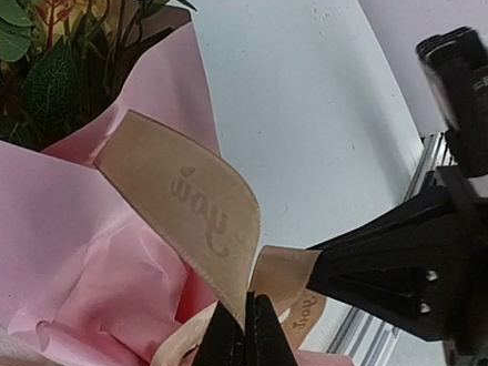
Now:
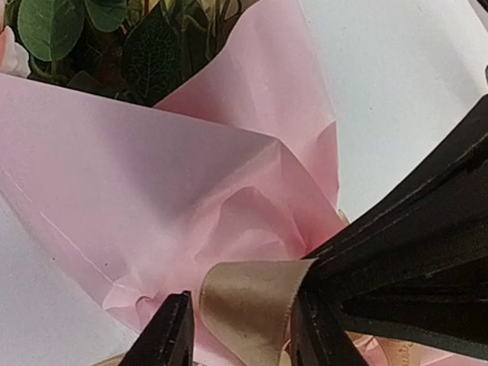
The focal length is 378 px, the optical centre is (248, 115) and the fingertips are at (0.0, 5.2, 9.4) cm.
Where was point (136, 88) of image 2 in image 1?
[35, 119]
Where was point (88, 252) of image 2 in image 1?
out of view
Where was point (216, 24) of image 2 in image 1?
[116, 51]
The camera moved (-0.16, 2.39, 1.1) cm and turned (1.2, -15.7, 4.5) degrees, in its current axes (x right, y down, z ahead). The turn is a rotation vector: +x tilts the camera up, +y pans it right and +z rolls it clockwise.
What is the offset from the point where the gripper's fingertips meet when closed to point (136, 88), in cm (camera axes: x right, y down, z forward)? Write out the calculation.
Match in image 1: (35, 119)
Lens distortion: large, but it has little effect on this depth
Without the rotation = (35, 119) rotated by (-1.2, 15.7, -4.5) degrees = (157, 137)
Shift in y = 137 - 88 = 49 px
Pixels from centre = 137 - 115 = 22 px
Depth = (focal length × move down - pixels from centre × move ahead) / shift = (378 × 2.39 - 22 × 1.1) / 49 = (903.42 - 24.2) / 49 = 879.22 / 49 = 17.9 cm
Right of the camera = (x - centre x) × depth / focal length = (136 - 248) × 17.9 / 378 = -5.3 cm
Down from the camera = (y - centre y) × depth / focal length = (88 - 115) × 17.9 / 378 = -1.3 cm
Offset = (right, down, depth) - fingertips = (-5.3, -1.3, 17.9) - (0.0, 5.2, 9.4) = (-5.3, -6.5, 8.5) cm
Between the fingers? no
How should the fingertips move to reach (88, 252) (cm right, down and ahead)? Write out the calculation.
Match in image 1: out of view, so can't triangulate
Depth ≈ 11.8 cm
Right of the camera ≈ -5.6 cm
Down from the camera ≈ 4.8 cm
Offset = (right, down, depth) - fingertips = (-5.6, 4.8, 11.8) - (0.0, 5.2, 9.4) = (-5.6, -0.4, 2.4) cm
Between the fingers? no
